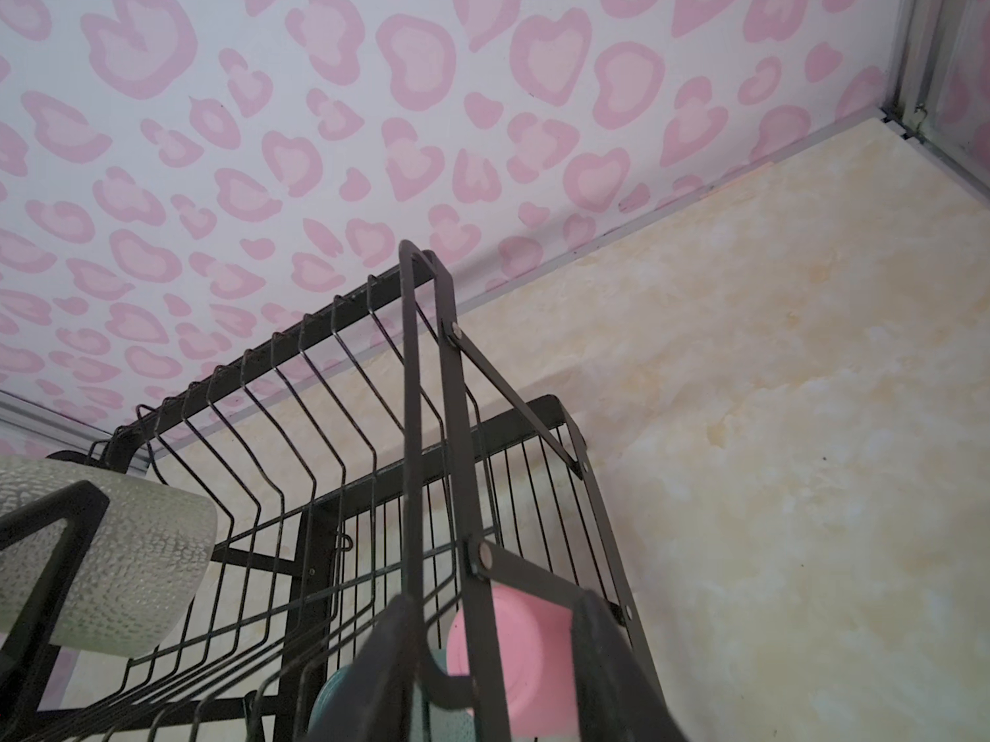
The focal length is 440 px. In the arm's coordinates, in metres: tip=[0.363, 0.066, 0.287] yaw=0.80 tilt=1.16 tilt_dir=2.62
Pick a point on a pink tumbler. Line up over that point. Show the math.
Pink tumbler: pixel (533, 623)
Going straight down, the gripper lands at: (688, 678)
Gap right in the picture ≈ -0.052 m
Gap up in the picture ≈ 0.019 m
Picture right, in the arm's axes = (cos(yaw), sin(yaw)) = (cos(0.80), sin(0.80)) = (0.697, 0.717)
Picture up, in the arm's axes = (-sin(yaw), cos(yaw)) = (-0.717, 0.697)
Move = gap right · picture right + gap up · picture up = -0.052 · (0.697, 0.717) + 0.019 · (-0.717, 0.697) = (-0.050, -0.024) m
New position = tip + move = (0.363, 0.066) + (-0.050, -0.024) = (0.313, 0.042) m
Distance to move = √((-0.050)² + (-0.024)²) = 0.055 m
Lined up to begin with (within 0.02 m)? 0.055 ≥ 0.02, so no
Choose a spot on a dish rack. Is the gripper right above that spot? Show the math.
Dish rack: pixel (354, 549)
Going straight down, the gripper lands at: (688, 678)
Gap right in the picture ≈ -0.308 m
Gap up in the picture ≈ 0.115 m
Picture right, in the arm's axes = (cos(yaw), sin(yaw)) = (cos(0.80), sin(0.80)) = (0.697, 0.717)
Picture up, in the arm's axes = (-sin(yaw), cos(yaw)) = (-0.717, 0.697)
Move = gap right · picture right + gap up · picture up = -0.308 · (0.697, 0.717) + 0.115 · (-0.717, 0.697) = (-0.297, -0.141) m
New position = tip + move = (0.363, 0.066) + (-0.297, -0.141) = (0.066, -0.075) m
Distance to move = √((-0.297)² + (-0.141)²) = 0.329 m
Lined up (within 0.02 m)? 0.329 ≥ 0.02, so no
